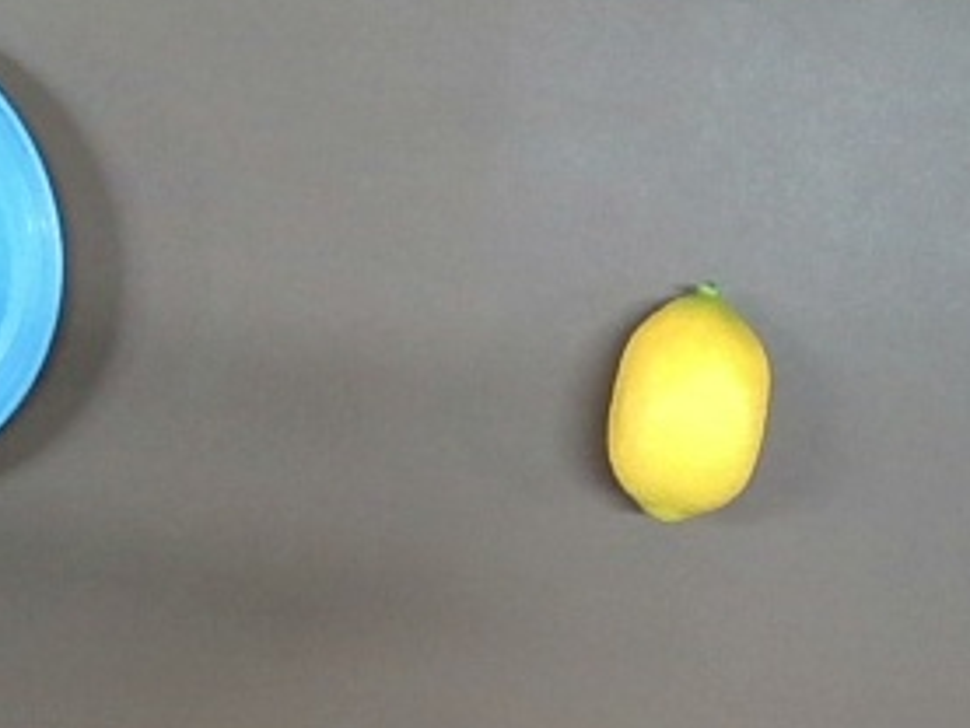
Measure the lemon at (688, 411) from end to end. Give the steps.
Real span: about 9.1 cm
Endpoints: (675, 518), (704, 285)
Apparent span = sqrt((704 - 675)^2 + (518 - 285)^2) = 235 px
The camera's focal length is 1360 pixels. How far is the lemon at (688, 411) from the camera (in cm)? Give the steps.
Distance = focal length * real span / apparent span = 1360 * 9.1 / 235 = 52.7 cm
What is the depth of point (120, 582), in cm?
59.8
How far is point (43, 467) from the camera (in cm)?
58.9
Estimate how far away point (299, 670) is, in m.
0.602
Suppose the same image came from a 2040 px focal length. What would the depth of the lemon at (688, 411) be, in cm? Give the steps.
Distance = focal length * real span / apparent span = 2040 * 9.1 / 235 = 79.0 cm
